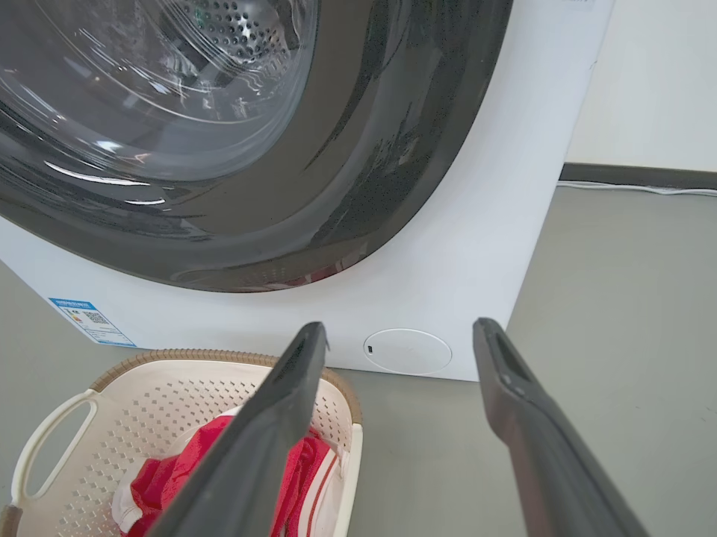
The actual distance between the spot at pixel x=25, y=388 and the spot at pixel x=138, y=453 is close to ten inches.
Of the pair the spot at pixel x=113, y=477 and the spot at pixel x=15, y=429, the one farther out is the spot at pixel x=15, y=429.
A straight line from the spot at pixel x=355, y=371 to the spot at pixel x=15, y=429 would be nineteen inches long.
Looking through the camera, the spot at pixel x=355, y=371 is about nineteen inches away.
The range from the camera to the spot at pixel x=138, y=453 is eighteen inches.
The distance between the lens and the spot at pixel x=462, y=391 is eighteen inches.
